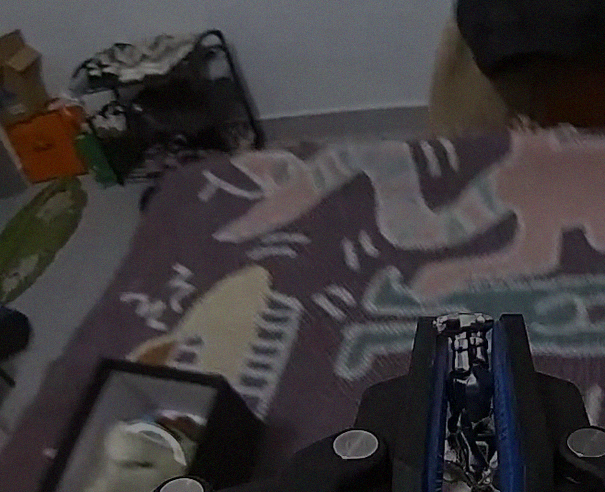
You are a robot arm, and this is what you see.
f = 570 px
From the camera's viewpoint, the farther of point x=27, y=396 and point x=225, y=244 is point x=27, y=396.
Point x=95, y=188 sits 91in from the camera.
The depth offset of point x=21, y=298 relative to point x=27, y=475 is 61in.
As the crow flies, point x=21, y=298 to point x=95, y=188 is 24in.
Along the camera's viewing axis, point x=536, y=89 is 22in out.
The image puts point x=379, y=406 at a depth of 4in.
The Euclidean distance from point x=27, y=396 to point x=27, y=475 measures 54in.
